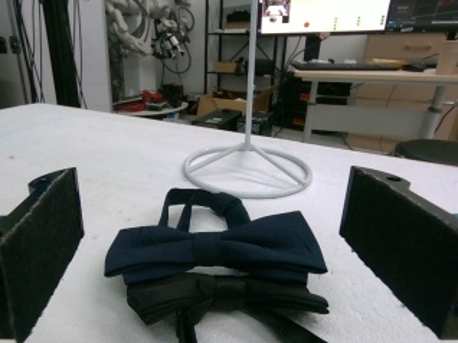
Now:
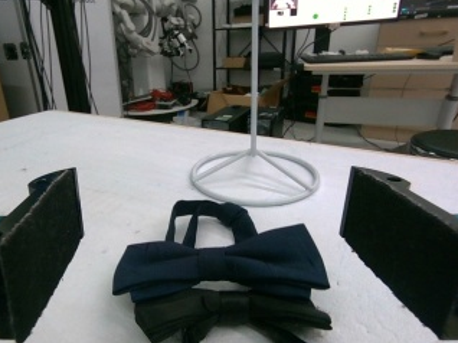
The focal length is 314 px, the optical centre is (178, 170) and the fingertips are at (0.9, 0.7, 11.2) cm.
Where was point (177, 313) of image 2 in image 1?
[172, 295]
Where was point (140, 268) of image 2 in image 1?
[133, 251]
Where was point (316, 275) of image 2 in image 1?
[313, 260]
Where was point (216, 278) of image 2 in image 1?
[211, 263]
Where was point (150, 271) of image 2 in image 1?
[143, 253]
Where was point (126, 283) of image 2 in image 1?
[118, 264]
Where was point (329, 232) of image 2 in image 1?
[322, 223]
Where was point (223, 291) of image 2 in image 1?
[219, 276]
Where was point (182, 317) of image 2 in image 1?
[176, 299]
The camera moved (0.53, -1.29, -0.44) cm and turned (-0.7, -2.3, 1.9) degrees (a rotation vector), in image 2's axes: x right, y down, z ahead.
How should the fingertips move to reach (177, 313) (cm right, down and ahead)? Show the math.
Match in image 1: (172, 295)
Lens distortion: small
Without the rotation = (172, 295) rotated by (0.7, 2.3, -1.9) degrees = (189, 291)
Disparity in y = 291 - 313 = -22 px
Pixels from centre = 291 - 170 = 121 px
Depth = (focal length × move down - pixels from centre × move ahead) / disparity = (314 × (-1.29) - 121 × (-0.44)) / (-22) = (-405.06 - (-53.24)) / (-22) = -351.82 / (-22) = 16.0 cm
Right of the camera = (x - centre x) × depth / focal length = (177 - 178) × 16.0 / 314 = -0.1 cm
Down from the camera = (y - centre y) × depth / focal length = (313 - 170) × 16.0 / 314 = 7.3 cm
From the fingertips = (right, down, depth) - fingertips = (-0.1, 7.3, 16.0) - (0.9, 0.7, 11.2) = (-1.0, 6.6, 4.8) cm
Between the fingers? no
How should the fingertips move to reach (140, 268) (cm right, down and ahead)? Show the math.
Match in image 1: (133, 251)
Lens distortion: small
Without the rotation = (133, 251) rotated by (0.7, 2.3, -1.9) degrees = (149, 248)
Disparity in y = 248 - 268 = -20 px
Pixels from centre = 248 - 170 = 78 px
Depth = (focal length × move down - pixels from centre × move ahead) / disparity = (314 × (-1.29) - 78 × (-0.44)) / (-20) = (-405.06 - (-34.32)) / (-20) = -370.74 / (-20) = 18.5 cm
Right of the camera = (x - centre x) × depth / focal length = (140 - 178) × 18.5 / 314 = -2.2 cm
Down from the camera = (y - centre y) × depth / focal length = (268 - 170) × 18.5 / 314 = 5.8 cm
From the fingertips = (right, down, depth) - fingertips = (-2.2, 5.8, 18.5) - (0.9, 0.7, 11.2) = (-3.1, 5.1, 7.3) cm
Between the fingers? no
